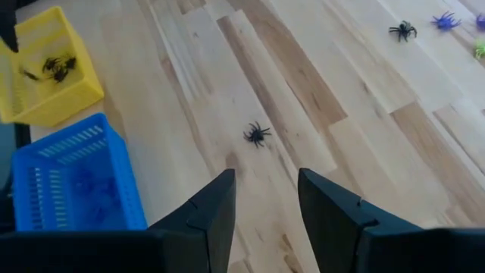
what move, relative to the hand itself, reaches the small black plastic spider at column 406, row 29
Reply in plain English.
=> Approximately 8.1 inches to the right, 3.0 inches up and 10.5 inches forward.
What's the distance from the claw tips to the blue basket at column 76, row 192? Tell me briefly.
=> Around 12.2 inches to the blue basket at column 76, row 192.
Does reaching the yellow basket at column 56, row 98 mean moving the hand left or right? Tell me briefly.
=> Left for the yellow basket at column 56, row 98.
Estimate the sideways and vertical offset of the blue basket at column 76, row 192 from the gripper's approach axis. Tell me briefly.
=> You'd move 9.0 inches to the left and 4.7 inches down.
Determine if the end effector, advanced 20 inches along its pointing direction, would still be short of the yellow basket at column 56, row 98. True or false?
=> false
